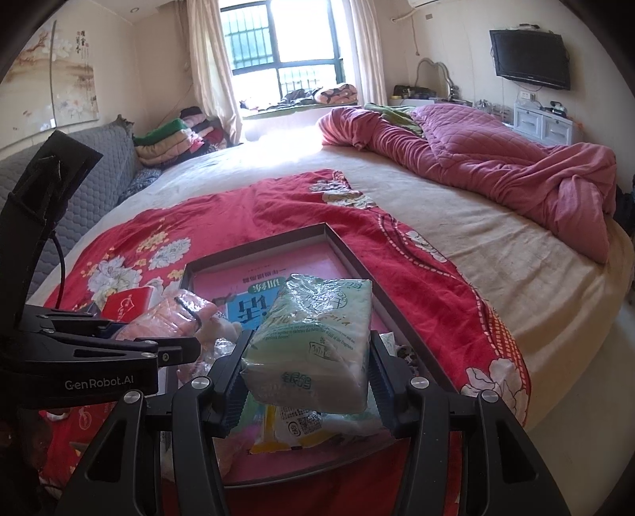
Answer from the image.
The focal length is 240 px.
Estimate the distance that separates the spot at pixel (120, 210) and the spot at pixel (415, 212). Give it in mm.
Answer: approximately 1178 mm
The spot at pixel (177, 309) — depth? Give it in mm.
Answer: approximately 167 mm
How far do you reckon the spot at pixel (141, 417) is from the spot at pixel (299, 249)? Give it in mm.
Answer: approximately 325 mm
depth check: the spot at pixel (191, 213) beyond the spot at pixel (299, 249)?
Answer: yes
